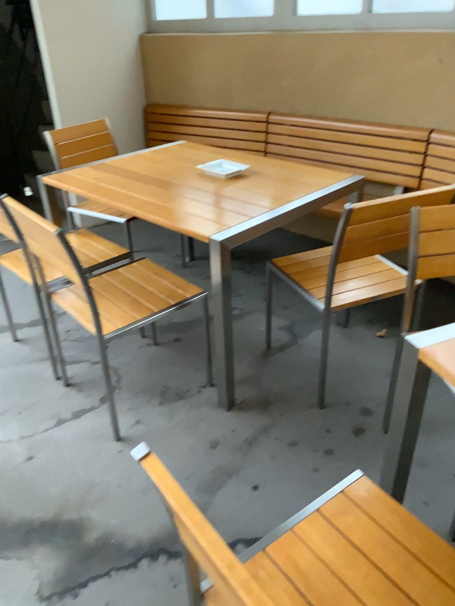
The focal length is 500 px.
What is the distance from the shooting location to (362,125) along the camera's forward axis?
9.51ft

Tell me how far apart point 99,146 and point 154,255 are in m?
0.73

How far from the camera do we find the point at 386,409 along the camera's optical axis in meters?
1.93

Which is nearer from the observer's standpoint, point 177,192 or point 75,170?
point 177,192

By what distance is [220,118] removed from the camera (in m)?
3.51

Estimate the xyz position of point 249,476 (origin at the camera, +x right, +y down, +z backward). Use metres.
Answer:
(0.08, 0.61, -1.71)

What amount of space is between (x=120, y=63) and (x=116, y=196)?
6.26 feet

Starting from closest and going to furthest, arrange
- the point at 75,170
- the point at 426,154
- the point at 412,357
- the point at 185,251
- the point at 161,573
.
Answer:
the point at 161,573 → the point at 412,357 → the point at 75,170 → the point at 426,154 → the point at 185,251

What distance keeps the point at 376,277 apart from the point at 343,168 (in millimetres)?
1241

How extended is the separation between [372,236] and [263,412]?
798mm

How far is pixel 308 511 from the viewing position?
1.09 meters

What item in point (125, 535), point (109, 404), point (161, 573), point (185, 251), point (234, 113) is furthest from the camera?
point (234, 113)

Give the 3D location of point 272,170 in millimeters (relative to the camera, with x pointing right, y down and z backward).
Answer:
(211, -578, -2305)

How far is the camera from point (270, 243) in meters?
3.30

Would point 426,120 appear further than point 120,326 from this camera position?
Yes

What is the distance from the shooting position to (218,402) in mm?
2008

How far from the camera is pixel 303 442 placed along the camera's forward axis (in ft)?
5.99

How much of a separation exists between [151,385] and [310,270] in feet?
2.73

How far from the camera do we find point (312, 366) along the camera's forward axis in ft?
7.38

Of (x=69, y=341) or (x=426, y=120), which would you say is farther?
(x=426, y=120)

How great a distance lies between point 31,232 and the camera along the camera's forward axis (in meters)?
1.77

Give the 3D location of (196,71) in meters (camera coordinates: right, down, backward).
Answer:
(-0.21, -1.58, -3.53)

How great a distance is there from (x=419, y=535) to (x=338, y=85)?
262 cm
